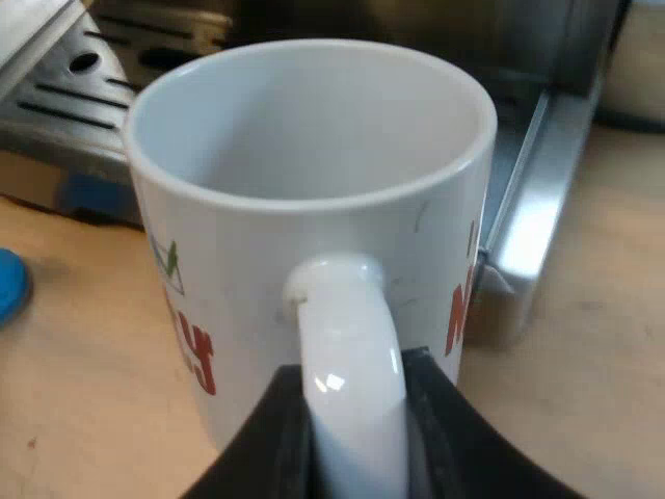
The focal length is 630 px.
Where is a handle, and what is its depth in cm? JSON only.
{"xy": [354, 389], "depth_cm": 9.6}
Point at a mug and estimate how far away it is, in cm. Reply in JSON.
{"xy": [310, 174], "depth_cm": 17.7}
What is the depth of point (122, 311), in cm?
34.1
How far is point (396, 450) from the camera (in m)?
0.094
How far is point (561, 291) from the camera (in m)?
0.322
